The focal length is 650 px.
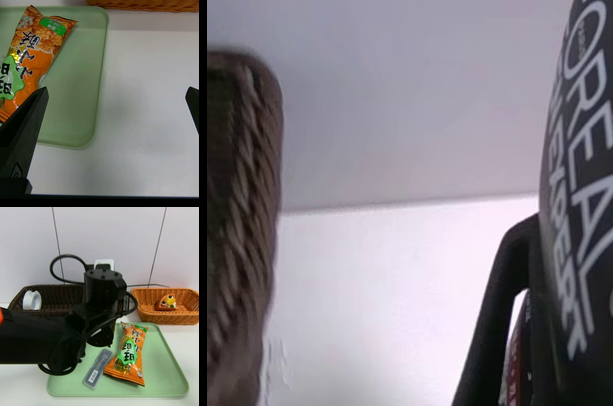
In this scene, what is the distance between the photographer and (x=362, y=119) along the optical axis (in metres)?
0.363

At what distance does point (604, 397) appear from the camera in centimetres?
6.1

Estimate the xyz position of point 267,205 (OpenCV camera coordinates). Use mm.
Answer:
(-53, 2, 270)

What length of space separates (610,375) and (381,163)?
12.91 inches

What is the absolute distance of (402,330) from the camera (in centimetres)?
34.5

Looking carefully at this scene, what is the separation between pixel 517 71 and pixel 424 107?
0.053 metres

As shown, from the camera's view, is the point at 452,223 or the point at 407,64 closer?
the point at 407,64

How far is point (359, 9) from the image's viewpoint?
1.060 feet

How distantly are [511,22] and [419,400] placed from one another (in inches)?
7.55

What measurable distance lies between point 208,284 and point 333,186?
0.086 metres

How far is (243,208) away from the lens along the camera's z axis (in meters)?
0.266

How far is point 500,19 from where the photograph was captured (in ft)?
1.069

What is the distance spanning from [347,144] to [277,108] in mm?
62

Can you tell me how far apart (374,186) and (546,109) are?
11.2 centimetres

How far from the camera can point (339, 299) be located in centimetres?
36.4

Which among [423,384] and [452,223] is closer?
[423,384]

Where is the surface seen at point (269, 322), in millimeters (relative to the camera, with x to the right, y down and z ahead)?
(-72, 64, 358)

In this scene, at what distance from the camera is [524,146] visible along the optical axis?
0.375 meters

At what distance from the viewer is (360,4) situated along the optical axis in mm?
321

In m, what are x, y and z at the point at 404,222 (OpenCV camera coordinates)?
(-0.001, 0.012, 0.404)
